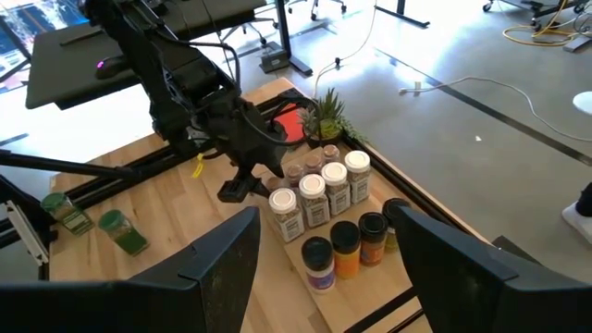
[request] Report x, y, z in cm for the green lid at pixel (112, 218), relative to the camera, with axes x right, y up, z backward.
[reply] [-36.1, -9.6, -56.6]
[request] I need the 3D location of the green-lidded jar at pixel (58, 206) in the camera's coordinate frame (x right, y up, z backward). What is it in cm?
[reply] [-51.7, -8.1, -63.0]
